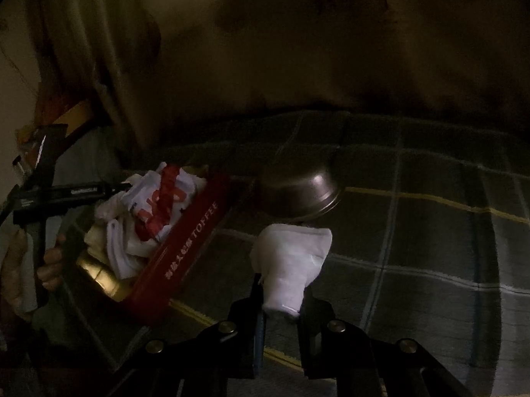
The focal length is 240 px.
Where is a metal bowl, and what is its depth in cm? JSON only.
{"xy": [293, 190], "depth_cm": 28.1}
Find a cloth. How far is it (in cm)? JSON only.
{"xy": [287, 254], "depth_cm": 11.5}
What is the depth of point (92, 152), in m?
0.764
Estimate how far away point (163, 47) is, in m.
0.444
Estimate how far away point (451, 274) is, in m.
0.189
